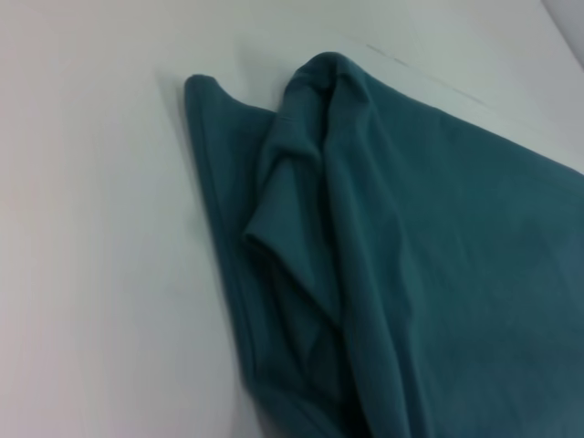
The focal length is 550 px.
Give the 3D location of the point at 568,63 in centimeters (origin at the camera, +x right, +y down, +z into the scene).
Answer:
(44.4, -25.1, 88.1)

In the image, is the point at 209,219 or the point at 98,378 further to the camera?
the point at 209,219

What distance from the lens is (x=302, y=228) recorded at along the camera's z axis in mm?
251

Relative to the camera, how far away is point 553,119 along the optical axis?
2.154 feet

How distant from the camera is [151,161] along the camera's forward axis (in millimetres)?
237

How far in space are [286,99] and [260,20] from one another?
8.1cm

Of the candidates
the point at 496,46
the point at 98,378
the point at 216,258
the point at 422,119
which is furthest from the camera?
the point at 496,46

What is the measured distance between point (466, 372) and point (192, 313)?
15.4 centimetres

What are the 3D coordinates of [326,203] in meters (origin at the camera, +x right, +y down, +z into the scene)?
(0.020, -0.009, 0.276)

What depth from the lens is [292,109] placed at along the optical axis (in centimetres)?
29.0

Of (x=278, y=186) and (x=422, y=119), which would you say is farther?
(x=422, y=119)

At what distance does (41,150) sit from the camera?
0.21m

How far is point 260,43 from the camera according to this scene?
0.34m

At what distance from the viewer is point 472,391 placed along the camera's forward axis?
0.28 m

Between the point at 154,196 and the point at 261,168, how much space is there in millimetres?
56

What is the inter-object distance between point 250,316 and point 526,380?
0.19m

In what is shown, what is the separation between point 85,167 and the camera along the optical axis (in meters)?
0.21

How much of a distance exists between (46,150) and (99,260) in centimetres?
4.7

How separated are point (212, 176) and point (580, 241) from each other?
37.5cm

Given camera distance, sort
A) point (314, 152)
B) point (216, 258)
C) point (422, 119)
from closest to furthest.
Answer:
1. point (216, 258)
2. point (314, 152)
3. point (422, 119)

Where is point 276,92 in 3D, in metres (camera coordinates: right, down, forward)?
(-0.006, -0.076, 0.323)

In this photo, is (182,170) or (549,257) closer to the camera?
(182,170)

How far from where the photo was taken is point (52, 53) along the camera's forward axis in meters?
0.23
